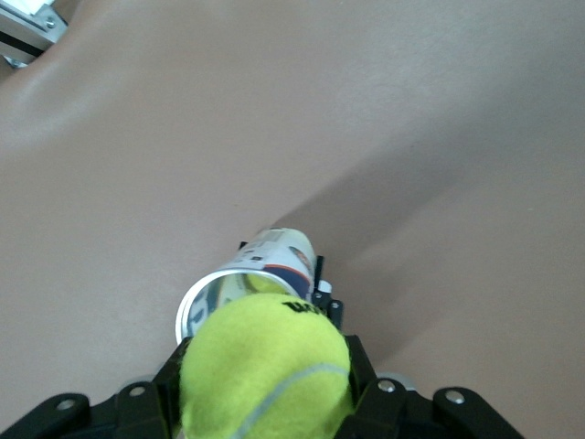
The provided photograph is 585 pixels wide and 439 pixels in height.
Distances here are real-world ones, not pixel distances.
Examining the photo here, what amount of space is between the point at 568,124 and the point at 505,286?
18.0cm

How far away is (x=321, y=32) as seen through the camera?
0.369m

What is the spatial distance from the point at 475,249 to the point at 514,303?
0.075m

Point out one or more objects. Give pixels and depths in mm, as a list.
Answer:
- ball [264,366]: 117 mm

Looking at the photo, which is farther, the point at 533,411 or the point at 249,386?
the point at 533,411

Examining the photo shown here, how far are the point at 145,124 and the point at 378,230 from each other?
28.4 cm

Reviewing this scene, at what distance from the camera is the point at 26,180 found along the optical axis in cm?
40.6

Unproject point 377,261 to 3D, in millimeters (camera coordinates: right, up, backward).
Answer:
(91, -45, -393)

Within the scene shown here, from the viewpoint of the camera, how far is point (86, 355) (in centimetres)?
42.9

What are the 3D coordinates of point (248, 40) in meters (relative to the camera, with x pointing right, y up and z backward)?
(-0.050, 0.192, -0.375)

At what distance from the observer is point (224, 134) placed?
38.8 centimetres

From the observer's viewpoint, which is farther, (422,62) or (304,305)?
(422,62)

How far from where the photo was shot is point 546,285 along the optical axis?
0.382 meters

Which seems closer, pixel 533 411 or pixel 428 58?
pixel 428 58

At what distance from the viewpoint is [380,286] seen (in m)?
0.396

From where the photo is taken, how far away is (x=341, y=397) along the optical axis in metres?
0.118

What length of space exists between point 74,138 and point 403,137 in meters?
0.366

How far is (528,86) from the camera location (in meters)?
0.360
